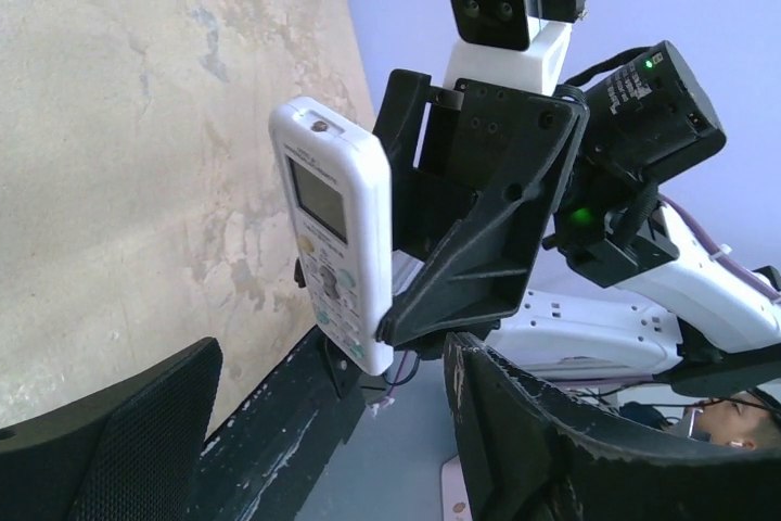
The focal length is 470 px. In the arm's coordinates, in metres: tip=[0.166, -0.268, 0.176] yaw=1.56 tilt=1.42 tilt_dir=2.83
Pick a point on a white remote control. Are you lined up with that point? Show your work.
White remote control: pixel (334, 168)
Going straight down, the gripper lands at: (25, 377)
Error right in the image ≈ -0.028 m (measured parallel to the ground, though from here the point appears right of the landing spot)
Error up in the image ≈ 0.043 m
Image right, in the arm's axes = (cos(yaw), sin(yaw)) = (cos(1.56), sin(1.56)) = (0.011, 1.000)
Image up, in the arm's axes = (-sin(yaw), cos(yaw)) = (-1.000, 0.011)
Move = error right × image right + error up × image up = -0.028 × (0.011, 1.000) + 0.043 × (-1.000, 0.011) = (-0.043, -0.028) m
New position = tip + move = (0.166, -0.268) + (-0.043, -0.028) = (0.123, -0.296) m
Length of the move = √((-0.043)² + (-0.028)²) = 0.051 m
Lined up (within 0.02 m)? 0.051 ≥ 0.02, so no
